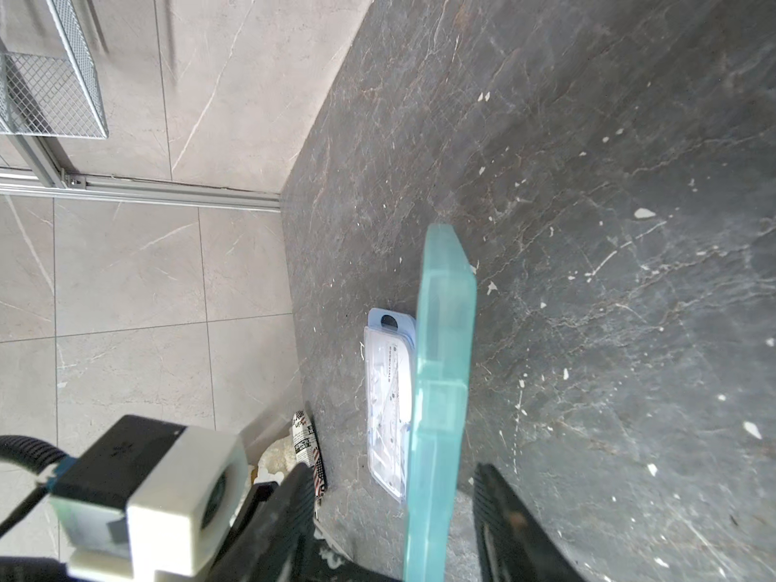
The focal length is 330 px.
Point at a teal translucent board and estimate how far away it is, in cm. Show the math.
Position in the image: (442, 461)
Edges: (413, 402), (466, 406)
Size in pixels = √((466 − 413)² + (406 − 402)²) = 53 px
Actual size ≈ 1.8 cm
Distance from the camera = focal length × actual size / size in pixels = 330 × 1.8 / 53 = 11.2 cm
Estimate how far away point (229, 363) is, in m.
0.751
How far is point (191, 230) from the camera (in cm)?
76.7
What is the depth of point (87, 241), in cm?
66.5
